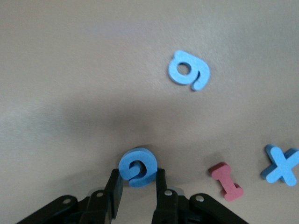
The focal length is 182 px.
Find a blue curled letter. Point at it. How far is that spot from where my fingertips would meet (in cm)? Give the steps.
Where the fingertips would meet: at (138, 178), depth ≈ 16.4 cm
Blue curled letter: at (136, 167), depth ≈ 14.6 cm
Ahead = object depth - fingertip depth = 14.6 - 16.4 = -1.8 cm
Right of the fingertips ≈ 0.0 cm
Down from the fingertips ≈ -1.6 cm
Distance = √(ahead² + right² + down²) = √((-1.8)² + 0.0² + (-1.6)²) = 2.4 cm
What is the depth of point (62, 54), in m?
0.15
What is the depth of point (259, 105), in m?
0.15
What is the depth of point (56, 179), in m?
0.16
